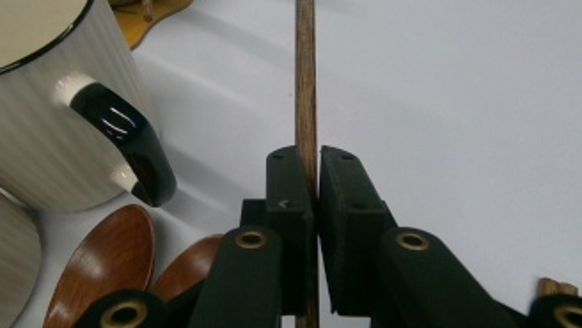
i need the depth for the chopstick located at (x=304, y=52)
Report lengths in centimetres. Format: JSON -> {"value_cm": 12.0}
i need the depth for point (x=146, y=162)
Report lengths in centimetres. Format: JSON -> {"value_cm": 13.5}
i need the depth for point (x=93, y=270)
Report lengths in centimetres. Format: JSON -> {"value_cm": 17.1}
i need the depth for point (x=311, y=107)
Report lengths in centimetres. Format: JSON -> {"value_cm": 10.9}
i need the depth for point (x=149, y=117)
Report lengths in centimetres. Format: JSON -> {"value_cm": 19.9}
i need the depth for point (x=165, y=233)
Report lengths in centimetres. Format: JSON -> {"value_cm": 18.9}
